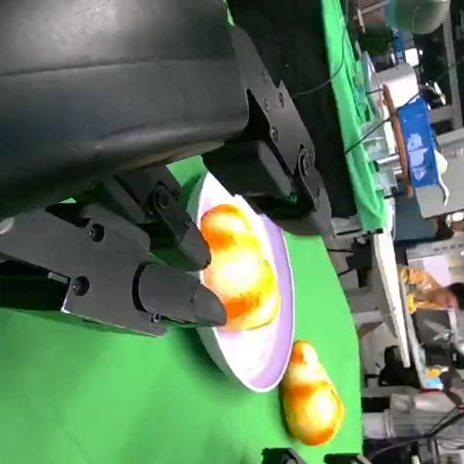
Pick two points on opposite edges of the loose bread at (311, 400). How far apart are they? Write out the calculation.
True size ~ 10.3 cm
Edge pixels: (298, 341), (321, 444)
Apparent size = sqrt((321 - 298)**2 + (444 - 341)**2) = 106 px
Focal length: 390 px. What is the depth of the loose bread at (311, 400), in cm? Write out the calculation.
Depth = focal length * true size / apparent size = 390 * 10.3 / 106 = 37.9 cm
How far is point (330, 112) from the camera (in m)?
0.927
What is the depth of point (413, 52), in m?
5.714
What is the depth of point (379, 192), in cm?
110.7
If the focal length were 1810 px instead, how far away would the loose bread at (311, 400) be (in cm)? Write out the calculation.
Depth = focal length * true size / apparent size = 1810 * 10.3 / 106 = 175.9 cm
